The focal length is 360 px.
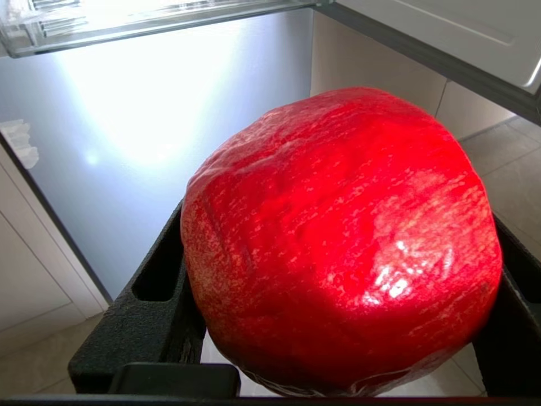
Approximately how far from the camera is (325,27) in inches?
34.92

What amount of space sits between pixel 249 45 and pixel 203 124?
189 millimetres

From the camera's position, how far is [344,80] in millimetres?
1017

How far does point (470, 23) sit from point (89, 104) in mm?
612

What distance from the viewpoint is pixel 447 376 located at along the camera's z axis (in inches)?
37.01

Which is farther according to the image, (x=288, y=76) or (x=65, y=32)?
(x=288, y=76)

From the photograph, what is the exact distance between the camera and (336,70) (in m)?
1.00

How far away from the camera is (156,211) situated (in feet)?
2.92

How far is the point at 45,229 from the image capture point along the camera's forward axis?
888mm

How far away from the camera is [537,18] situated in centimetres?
34.5

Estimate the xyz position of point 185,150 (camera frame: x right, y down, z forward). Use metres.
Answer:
(-0.185, -0.116, 0.821)

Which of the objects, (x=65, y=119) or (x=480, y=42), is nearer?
(x=480, y=42)

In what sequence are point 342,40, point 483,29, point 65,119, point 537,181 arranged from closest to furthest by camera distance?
1. point 483,29
2. point 65,119
3. point 342,40
4. point 537,181

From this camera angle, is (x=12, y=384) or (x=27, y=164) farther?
(x=12, y=384)

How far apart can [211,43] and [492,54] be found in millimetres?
491

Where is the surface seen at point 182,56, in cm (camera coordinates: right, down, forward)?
(-16.1, -27.2, 69.4)

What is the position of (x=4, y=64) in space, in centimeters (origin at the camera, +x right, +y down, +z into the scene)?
(-39.7, -20.8, 58.5)

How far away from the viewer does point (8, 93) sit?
0.61 meters

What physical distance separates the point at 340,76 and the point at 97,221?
0.71 m

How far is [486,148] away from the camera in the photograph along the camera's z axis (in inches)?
63.81

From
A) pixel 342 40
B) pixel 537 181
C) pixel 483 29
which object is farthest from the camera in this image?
pixel 537 181

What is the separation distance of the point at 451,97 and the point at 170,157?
3.515 feet

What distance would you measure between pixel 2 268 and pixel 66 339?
0.994ft
